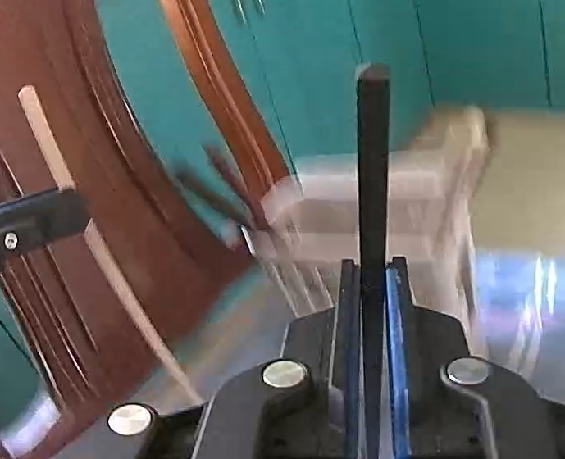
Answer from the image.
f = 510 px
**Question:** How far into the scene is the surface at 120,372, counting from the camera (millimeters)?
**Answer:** About 371 millimeters.

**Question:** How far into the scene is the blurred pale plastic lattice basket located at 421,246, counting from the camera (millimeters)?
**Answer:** About 267 millimeters.

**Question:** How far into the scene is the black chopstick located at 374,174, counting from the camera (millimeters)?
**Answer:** About 101 millimeters.

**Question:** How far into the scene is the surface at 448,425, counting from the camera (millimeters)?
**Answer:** About 73 millimeters.

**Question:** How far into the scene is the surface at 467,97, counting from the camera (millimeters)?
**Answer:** About 1570 millimeters.

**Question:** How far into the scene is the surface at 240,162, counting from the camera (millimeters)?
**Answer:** About 485 millimeters.

